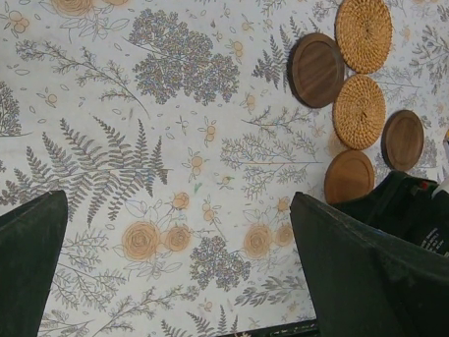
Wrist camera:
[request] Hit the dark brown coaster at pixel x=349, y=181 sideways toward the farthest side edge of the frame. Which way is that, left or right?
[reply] left
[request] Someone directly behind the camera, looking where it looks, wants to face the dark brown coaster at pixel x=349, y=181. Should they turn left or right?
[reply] right
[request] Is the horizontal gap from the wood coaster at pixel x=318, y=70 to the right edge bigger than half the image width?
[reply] no
